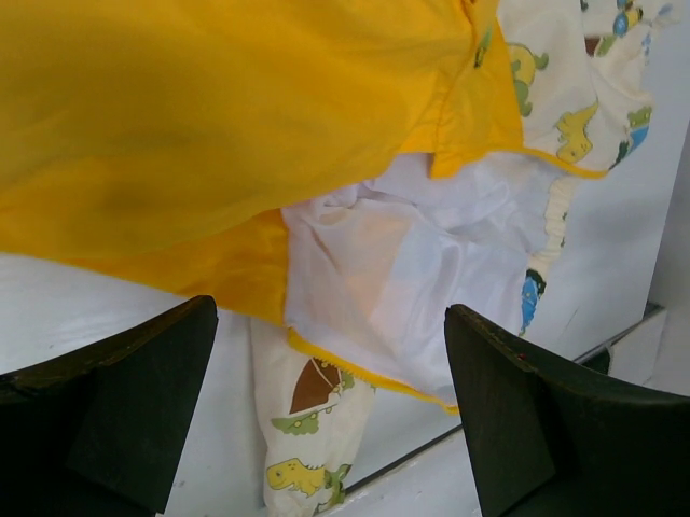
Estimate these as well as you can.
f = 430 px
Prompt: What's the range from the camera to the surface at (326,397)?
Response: 27.7 cm.

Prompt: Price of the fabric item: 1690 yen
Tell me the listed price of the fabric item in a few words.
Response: 1690 yen

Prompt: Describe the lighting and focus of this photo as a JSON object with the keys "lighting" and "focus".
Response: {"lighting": "dim", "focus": "slightly soft"}

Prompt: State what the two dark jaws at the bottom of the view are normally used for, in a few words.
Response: Gripping and holding objects

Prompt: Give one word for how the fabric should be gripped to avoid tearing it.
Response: Gently

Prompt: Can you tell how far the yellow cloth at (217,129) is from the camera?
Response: 19.7 cm.

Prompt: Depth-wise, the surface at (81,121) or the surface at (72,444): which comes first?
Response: The surface at (72,444).

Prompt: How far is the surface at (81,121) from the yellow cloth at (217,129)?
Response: 6.0 cm.

